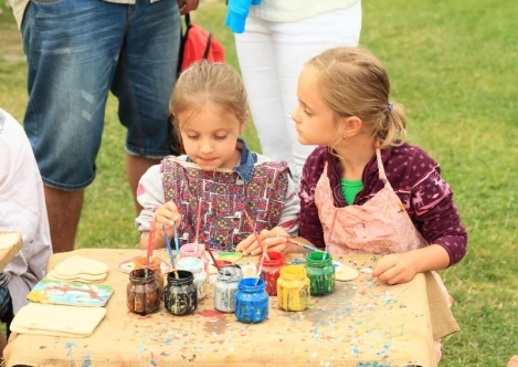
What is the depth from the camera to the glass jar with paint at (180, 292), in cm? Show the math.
Edge pixels: (180, 269), (180, 315)
Physical size parallel to the image plane ≈ 11.1 cm
Size in pixels = 315 − 269 = 46 px
Focal length ≈ 930 px
Depth = focal length × physical size / size in pixels = 930 × 11.1 / 46 = 224.4 cm
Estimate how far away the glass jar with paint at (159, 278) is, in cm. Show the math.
Edge pixels: (134, 261), (163, 294)
Physical size parallel to the image plane ≈ 11.7 cm
Size in pixels = √((163 − 134)² + (294 − 261)²) = 44 px
Depth = focal length × physical size / size in pixels = 930 × 11.7 / 44 = 247.3 cm
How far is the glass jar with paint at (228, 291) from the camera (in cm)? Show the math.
Edge pixels: (232, 264), (221, 311)
Physical size parallel to the image plane ≈ 12.0 cm
Size in pixels = √((232 − 221)² + (311 − 264)²) = 48 px
Depth = focal length × physical size / size in pixels = 930 × 12.0 / 48 = 232.5 cm
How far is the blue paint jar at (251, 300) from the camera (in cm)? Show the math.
Edge pixels: (251, 277), (251, 323)
Physical size parallel to the image plane ≈ 10.9 cm
Size in pixels = 323 − 277 = 46 px
Depth = focal length × physical size / size in pixels = 930 × 10.9 / 46 = 220.4 cm
